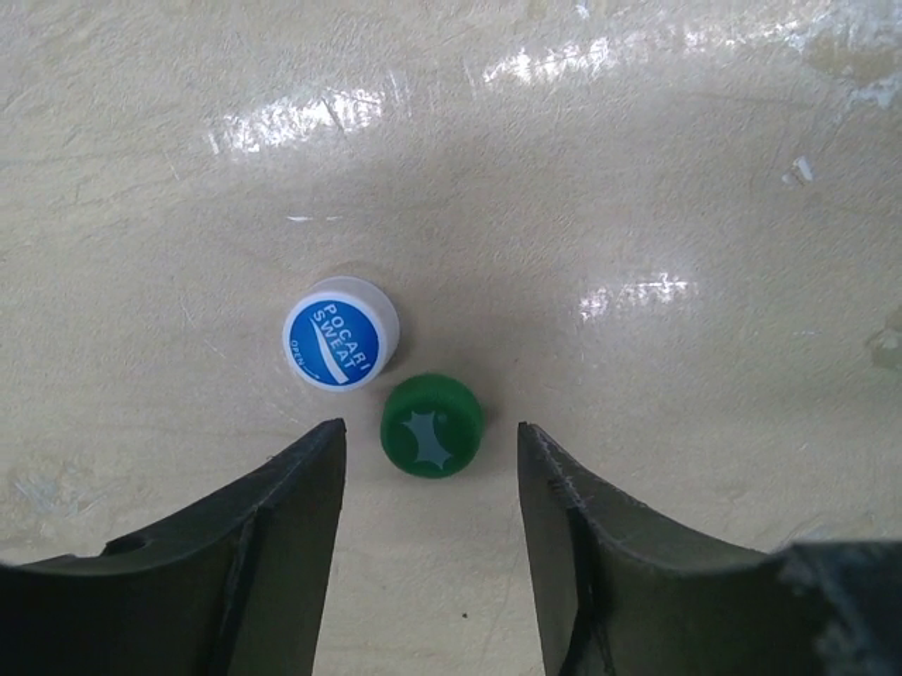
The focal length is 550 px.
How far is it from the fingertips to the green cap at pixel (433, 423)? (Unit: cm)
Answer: Around 0.5 cm to the green cap at pixel (433, 423).
